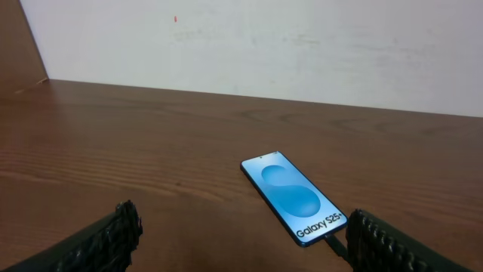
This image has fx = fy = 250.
The phone at [311, 217] lies roughly 8.9 inches from the fingertips.
